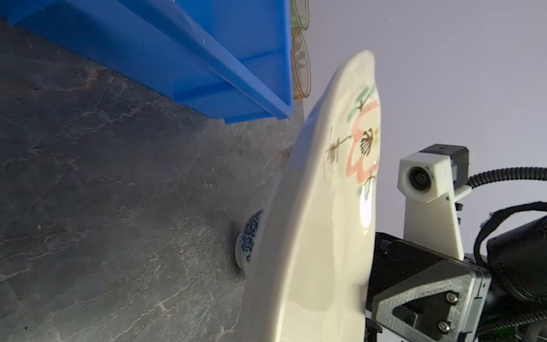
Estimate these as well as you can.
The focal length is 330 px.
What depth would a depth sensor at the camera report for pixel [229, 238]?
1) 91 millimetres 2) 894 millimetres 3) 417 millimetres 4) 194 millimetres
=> 3
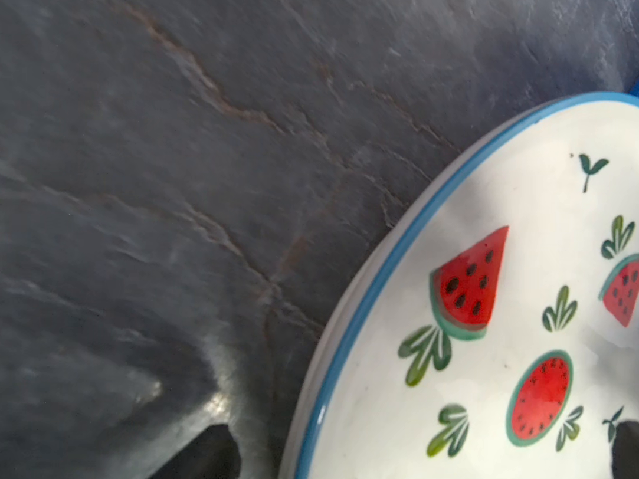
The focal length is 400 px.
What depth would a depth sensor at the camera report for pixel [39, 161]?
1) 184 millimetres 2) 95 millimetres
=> 2
